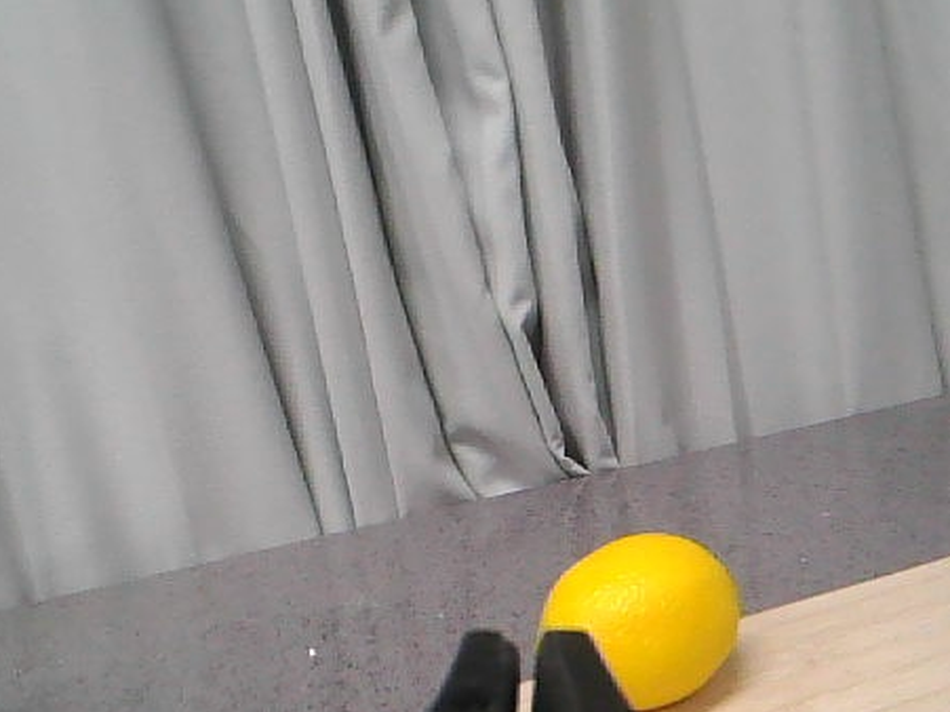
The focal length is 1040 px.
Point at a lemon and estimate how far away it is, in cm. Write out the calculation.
Pixel: (656, 599)
Edges: (585, 556), (717, 667)
Apparent span = sqrt((717 - 585)**2 + (667 - 556)**2) = 172 px
True span ~ 6.6 cm
Depth = focal length * true span / apparent span = 1040 * 6.6 / 172 = 39.9 cm
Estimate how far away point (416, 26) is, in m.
0.71
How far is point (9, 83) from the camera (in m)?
0.67
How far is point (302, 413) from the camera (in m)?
0.75
